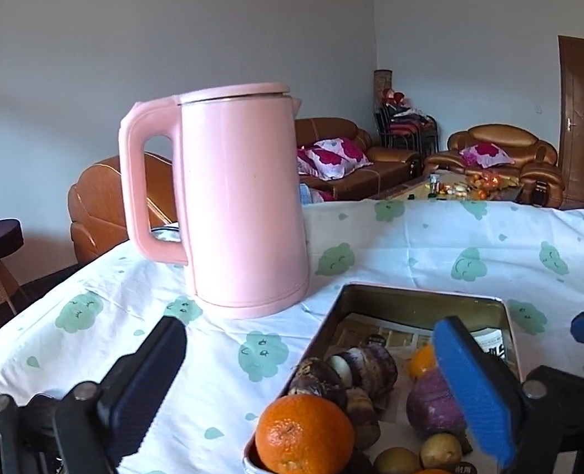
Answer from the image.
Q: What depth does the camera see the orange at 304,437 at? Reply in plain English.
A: Close to 12.9 cm.
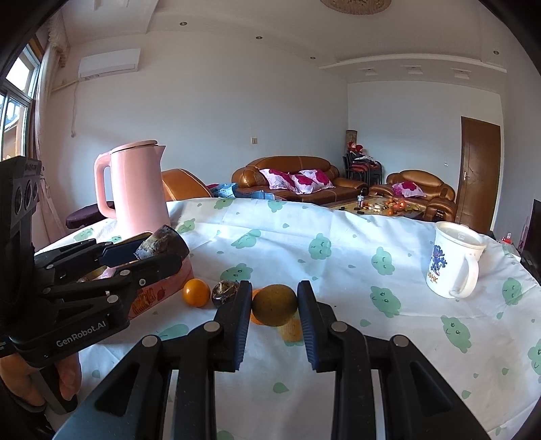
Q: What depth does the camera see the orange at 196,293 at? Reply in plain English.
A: Close to 23.0 cm.
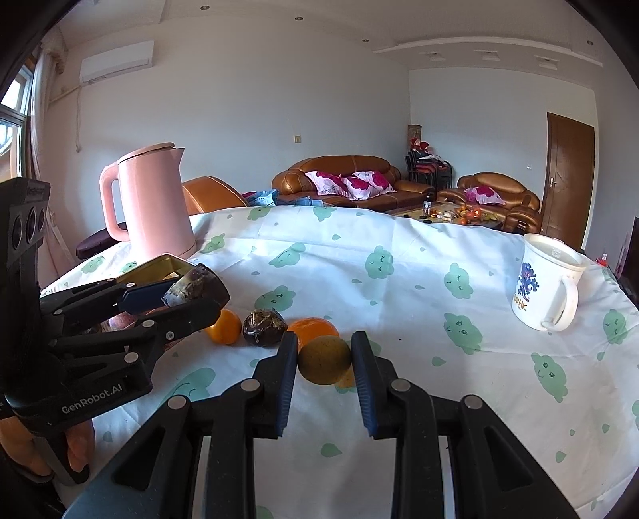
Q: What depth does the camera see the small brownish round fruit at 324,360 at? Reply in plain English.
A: Close to 11.0 cm.
